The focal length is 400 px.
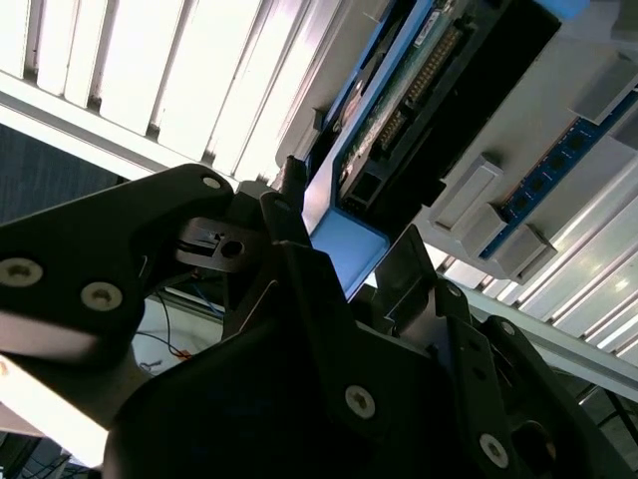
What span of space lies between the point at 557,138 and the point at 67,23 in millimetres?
305

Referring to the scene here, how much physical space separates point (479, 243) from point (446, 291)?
0.17 m

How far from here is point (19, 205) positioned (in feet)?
3.95

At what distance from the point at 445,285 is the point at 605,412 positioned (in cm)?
181.9

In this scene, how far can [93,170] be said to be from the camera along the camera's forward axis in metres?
1.13

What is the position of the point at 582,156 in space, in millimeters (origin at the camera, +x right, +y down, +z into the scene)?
(157, -48, 231)

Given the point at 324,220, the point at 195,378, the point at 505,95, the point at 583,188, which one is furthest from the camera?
the point at 583,188

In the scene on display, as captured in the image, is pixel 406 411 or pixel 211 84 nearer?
pixel 406 411

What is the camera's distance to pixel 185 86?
246mm

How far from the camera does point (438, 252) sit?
0.999ft

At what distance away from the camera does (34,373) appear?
0.06 meters

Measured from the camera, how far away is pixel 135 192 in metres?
0.09

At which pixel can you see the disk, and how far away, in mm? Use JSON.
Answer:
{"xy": [344, 255], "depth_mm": 126}

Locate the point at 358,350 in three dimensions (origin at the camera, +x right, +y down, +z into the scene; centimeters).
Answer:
(0.8, 2.1, 7.4)

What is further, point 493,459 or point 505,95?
point 505,95

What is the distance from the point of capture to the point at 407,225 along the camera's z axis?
122 mm

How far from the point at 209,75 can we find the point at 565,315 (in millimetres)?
340

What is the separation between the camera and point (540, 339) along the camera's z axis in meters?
0.36
